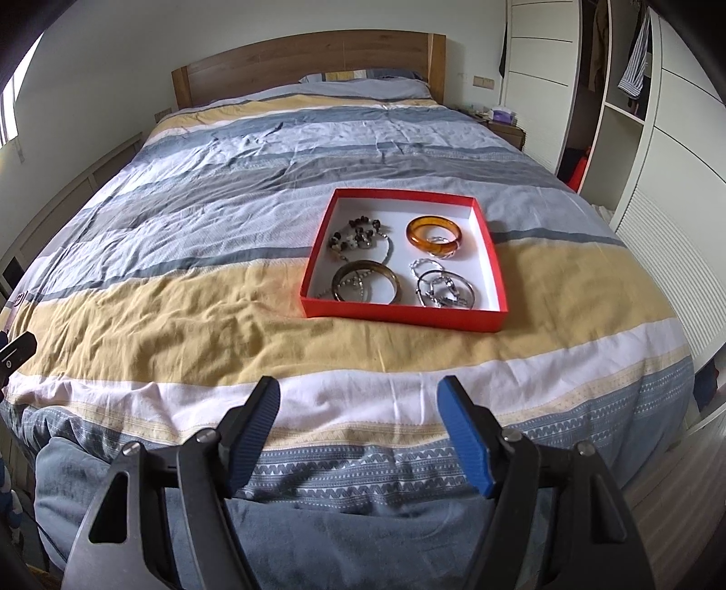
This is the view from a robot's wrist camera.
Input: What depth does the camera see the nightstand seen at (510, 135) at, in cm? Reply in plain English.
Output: The camera sees the nightstand seen at (510, 135) at a depth of 136.0cm.
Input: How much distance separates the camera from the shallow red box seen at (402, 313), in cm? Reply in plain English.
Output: The z-distance from the camera to the shallow red box seen at (402, 313) is 25.8cm.
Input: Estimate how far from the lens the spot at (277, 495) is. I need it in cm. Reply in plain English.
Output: Measured from the camera, the spot at (277, 495) is 16.8cm away.
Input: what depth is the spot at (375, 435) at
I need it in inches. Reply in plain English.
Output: From where the picture was taken, the spot at (375, 435) is about 7.7in away.
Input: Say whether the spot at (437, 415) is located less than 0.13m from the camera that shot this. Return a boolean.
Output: false
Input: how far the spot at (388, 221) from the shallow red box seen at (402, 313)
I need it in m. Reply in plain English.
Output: The vector from the spot at (388, 221) to the shallow red box seen at (402, 313) has a length of 0.178m.
